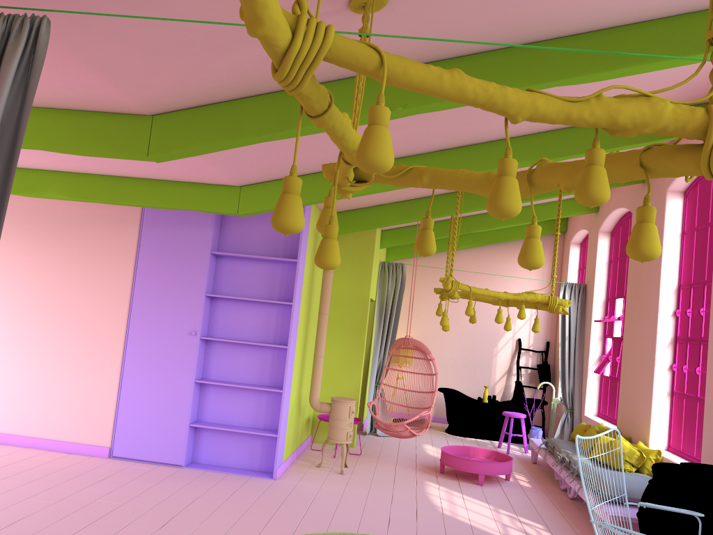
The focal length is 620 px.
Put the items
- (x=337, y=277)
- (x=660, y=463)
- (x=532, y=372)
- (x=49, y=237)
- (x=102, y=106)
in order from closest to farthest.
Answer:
(x=102, y=106), (x=660, y=463), (x=49, y=237), (x=337, y=277), (x=532, y=372)

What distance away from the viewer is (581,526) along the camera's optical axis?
19.7 ft

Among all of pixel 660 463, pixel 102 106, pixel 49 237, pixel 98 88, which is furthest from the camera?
pixel 49 237

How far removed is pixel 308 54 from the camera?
5.17ft

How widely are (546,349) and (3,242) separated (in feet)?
29.6

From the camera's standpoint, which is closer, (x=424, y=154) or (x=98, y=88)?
(x=98, y=88)

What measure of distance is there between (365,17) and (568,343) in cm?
796

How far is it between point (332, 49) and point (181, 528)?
4340mm

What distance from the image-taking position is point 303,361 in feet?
24.6

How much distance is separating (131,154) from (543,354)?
9.43 meters

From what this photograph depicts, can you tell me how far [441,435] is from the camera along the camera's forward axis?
10405 millimetres

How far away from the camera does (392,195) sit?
24.5 ft

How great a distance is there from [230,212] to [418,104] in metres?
2.72

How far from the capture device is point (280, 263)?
6.94m

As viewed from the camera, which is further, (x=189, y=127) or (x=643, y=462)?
(x=643, y=462)

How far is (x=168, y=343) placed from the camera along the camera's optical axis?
22.1 ft

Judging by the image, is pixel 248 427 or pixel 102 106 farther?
pixel 248 427

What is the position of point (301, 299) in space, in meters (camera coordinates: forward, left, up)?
(6.97, 0.63, -0.29)

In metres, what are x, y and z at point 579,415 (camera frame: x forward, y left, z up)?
(9.49, -3.43, -2.16)

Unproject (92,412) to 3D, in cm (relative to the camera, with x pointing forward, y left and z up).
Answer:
(676, 289, -151)

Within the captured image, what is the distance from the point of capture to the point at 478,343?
464 inches

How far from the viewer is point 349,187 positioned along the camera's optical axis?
9.38 ft

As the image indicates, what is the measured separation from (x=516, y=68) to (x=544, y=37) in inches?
9.5
